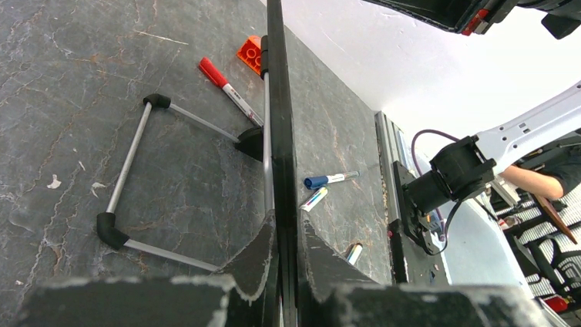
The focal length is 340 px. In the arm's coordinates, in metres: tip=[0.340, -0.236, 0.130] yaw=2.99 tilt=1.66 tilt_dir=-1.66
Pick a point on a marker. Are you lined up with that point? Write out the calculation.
Marker: pixel (206, 66)
Going straight down, the gripper lands at: (173, 310)
Error right in the picture ~ -0.038 m (as if seen from straight overhead; perspective puts the point's pixel right of the landing spot)
Error up in the picture ~ 0.273 m
Picture right, in the arm's axes = (cos(yaw), sin(yaw)) = (cos(2.99), sin(2.99)) = (-0.989, 0.151)
Picture up, in the arm's axes = (-sin(yaw), cos(yaw)) = (-0.151, -0.989)
Move = error right * picture right + error up * picture up = -0.038 * (-0.989, 0.151) + 0.273 * (-0.151, -0.989) = (-0.004, -0.276) m
Target = tip + move = (0.340, -0.236) + (-0.004, -0.276) = (0.336, -0.512) m
Distance to move = sqrt((-0.004)**2 + (-0.276)**2) = 0.276 m
Lined up (within 0.02 m)? 0.276 >= 0.02, so no
